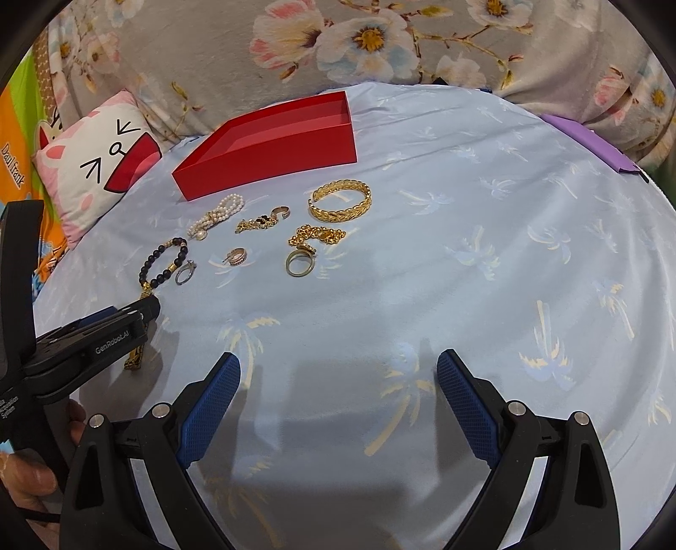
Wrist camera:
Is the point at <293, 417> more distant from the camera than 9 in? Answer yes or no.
No

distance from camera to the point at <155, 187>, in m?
0.408 m

